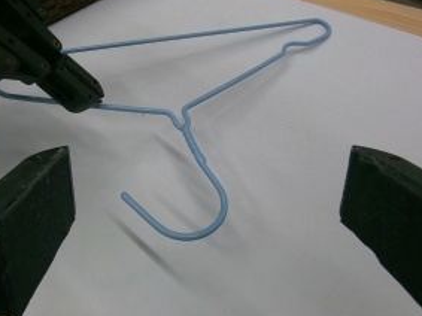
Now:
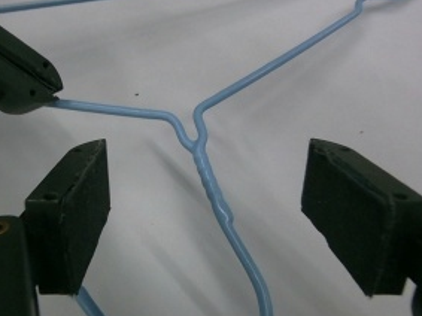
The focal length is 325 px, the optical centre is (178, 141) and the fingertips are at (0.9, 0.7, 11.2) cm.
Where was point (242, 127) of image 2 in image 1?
[211, 125]
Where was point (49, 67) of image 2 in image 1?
[97, 83]
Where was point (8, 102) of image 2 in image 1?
[74, 102]
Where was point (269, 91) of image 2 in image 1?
[228, 101]
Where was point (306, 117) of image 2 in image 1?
[253, 118]
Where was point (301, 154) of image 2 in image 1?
[251, 140]
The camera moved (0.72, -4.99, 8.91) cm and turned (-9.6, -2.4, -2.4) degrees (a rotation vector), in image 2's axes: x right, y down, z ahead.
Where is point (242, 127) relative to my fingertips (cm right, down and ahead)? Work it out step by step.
Same point in image 1: (211, 125)
Lens distortion: small
With the camera's turn undone = (211, 125) rotated by (9.6, 2.4, 2.4) degrees = (228, 71)
Disparity in y = 71 - 127 = -56 px
Pixels from centre = 71 - 141 = -70 px
Depth = (focal length · move down - pixels from centre · move ahead) / disparity = (325 · (-4.99) - (-70) · 8.91) / (-56) = (-1621.75 - (-623.7)) / (-56) = -998.05 / (-56) = 17.8 cm
Right of the camera = (x - centre x) · depth / focal length = (242 - 178) · 17.8 / 325 = 3.5 cm
Down from the camera = (y - centre y) · depth / focal length = (127 - 141) · 17.8 / 325 = -0.8 cm
Offset = (right, down, depth) - fingertips = (3.5, -0.8, 17.8) - (0.9, 0.7, 11.2) = (2.6, -1.5, 6.6) cm
Would the fingertips close on that exact spot? no
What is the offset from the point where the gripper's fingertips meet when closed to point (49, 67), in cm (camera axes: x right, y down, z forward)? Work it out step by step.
Same point in image 1: (97, 83)
Lens distortion: small
With the camera's turn undone = (97, 83) rotated by (9.6, 2.4, 2.4) degrees = (112, 22)
Disparity in x = 112 - 49 = 63 px
Pixels from centre = 112 - 178 = -66 px
Depth = (focal length · move right - pixels from centre · move ahead) / disparity = (325 · 0.72 - (-66) · 8.91) / 63 = (234 - (-588.06)) / 63 = 822.06 / 63 = 13.0 cm
Right of the camera = (x - centre x) · depth / focal length = (49 - 178) · 13.0 / 325 = -5.2 cm
Down from the camera = (y - centre y) · depth / focal length = (67 - 141) · 13.0 / 325 = -3.0 cm
Offset = (right, down, depth) - fingertips = (-5.2, -3.0, 13.0) - (0.9, 0.7, 11.2) = (-6.1, -3.7, 1.8) cm
Would the fingertips close on that exact spot? no
